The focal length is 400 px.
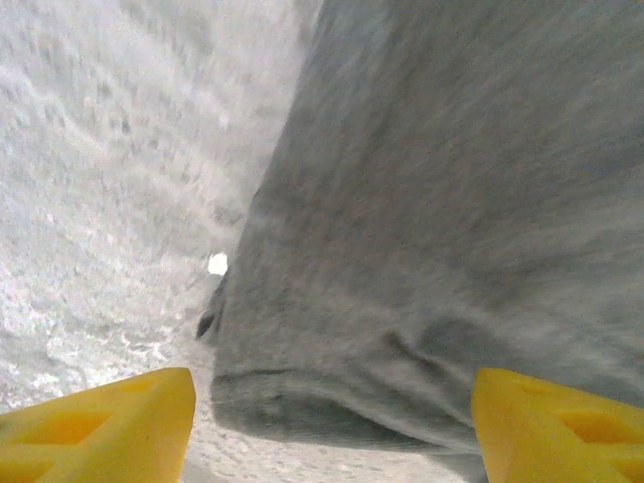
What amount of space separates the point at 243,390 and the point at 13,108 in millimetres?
107

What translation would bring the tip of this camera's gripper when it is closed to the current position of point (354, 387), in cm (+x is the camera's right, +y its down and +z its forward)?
(0.8, 1.1, 3.3)

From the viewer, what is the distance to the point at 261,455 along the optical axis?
14.7 centimetres

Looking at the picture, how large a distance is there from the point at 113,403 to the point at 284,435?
0.253 feet

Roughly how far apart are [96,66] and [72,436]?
3.41 inches

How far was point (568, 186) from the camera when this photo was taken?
0.325ft

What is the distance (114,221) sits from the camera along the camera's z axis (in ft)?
0.383

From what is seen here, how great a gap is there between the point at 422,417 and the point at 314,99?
3.92 inches

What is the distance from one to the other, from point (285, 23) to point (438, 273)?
7.5 cm

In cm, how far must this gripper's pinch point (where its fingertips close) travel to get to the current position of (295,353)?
3.4

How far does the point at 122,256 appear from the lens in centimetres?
12.1

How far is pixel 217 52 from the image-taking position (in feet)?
0.318

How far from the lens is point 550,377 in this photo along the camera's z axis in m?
0.115

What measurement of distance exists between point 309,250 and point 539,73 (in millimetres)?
72

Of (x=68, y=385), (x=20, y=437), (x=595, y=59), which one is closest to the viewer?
(x=20, y=437)

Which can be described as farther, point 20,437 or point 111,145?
point 111,145

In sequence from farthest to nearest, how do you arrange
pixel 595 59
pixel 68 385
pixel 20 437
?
pixel 68 385
pixel 595 59
pixel 20 437

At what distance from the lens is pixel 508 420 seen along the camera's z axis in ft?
0.247

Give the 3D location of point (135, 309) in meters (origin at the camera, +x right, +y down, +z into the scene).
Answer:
(-0.062, 0.022, 0.128)

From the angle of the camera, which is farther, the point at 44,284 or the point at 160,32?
the point at 44,284

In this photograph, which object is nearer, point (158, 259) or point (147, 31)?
point (147, 31)

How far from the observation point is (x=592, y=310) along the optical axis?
0.355 feet

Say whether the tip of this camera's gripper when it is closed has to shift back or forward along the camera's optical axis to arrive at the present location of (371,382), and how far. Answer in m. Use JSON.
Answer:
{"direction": "forward", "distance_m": 0.031}

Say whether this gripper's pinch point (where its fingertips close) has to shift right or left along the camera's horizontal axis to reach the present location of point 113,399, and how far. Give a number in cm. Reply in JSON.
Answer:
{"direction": "left", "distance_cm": 4.1}

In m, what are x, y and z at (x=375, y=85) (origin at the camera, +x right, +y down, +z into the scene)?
(0.012, -0.037, 0.093)

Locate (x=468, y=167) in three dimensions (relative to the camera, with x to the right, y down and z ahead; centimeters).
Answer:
(3.6, -1.9, 10.0)

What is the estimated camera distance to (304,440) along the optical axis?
135mm
